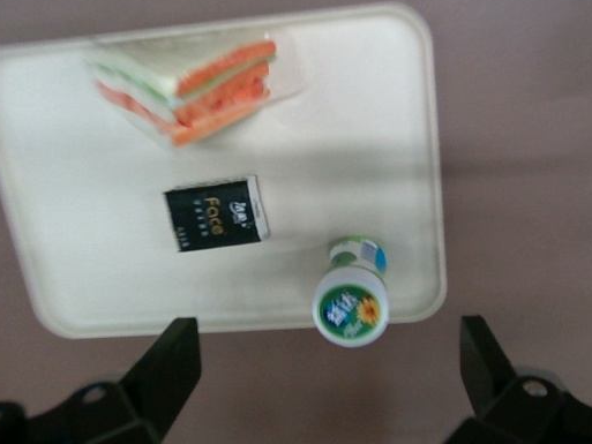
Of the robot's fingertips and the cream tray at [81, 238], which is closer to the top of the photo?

the cream tray at [81, 238]

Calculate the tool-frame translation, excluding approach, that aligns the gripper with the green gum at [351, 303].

right: 0.2 centimetres, then down: 6.0 centimetres

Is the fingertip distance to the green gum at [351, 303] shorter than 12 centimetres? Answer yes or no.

no

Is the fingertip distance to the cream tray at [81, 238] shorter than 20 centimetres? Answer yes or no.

no

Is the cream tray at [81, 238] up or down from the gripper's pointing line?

down

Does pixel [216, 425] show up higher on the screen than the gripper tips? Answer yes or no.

no

